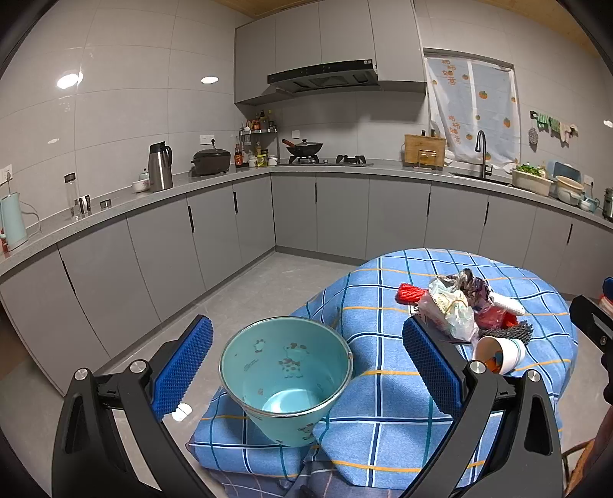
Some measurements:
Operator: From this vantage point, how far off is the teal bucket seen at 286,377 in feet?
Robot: I'd estimate 1.6 feet.
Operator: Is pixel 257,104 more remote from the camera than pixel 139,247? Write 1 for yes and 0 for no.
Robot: 1
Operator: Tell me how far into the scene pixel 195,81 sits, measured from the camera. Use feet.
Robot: Pixel 195,81 sits about 4.9 feet away.
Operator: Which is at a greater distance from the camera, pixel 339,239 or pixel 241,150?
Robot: Pixel 241,150 is more distant.
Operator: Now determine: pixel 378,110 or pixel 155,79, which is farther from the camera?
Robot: Probably pixel 378,110.
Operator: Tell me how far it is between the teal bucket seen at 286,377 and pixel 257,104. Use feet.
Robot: Around 8.3 feet.
